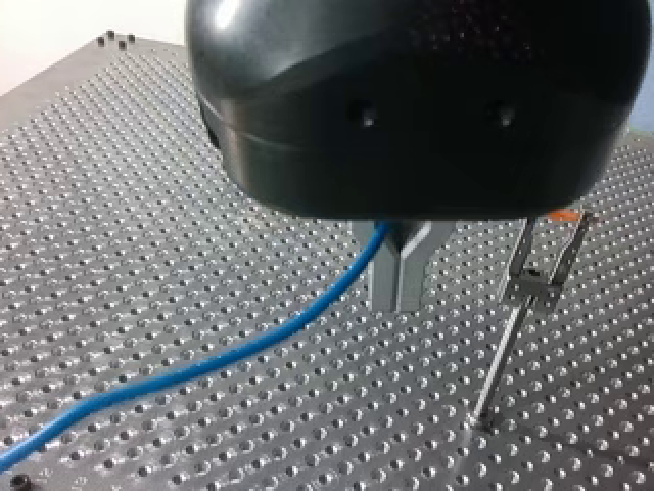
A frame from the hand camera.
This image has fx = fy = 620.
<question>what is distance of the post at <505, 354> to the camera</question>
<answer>The camera is 36.6 centimeters from the post at <505, 354>.</answer>
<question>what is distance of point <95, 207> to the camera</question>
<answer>The camera is 55.5 centimeters from point <95, 207>.</answer>
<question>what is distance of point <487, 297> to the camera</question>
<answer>The camera is 51.1 centimeters from point <487, 297>.</answer>
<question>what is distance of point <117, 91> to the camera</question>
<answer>The camera is 75.2 centimeters from point <117, 91>.</answer>
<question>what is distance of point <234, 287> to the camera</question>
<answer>The camera is 48.6 centimeters from point <234, 287>.</answer>
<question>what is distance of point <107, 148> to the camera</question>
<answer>The camera is 64.2 centimeters from point <107, 148>.</answer>
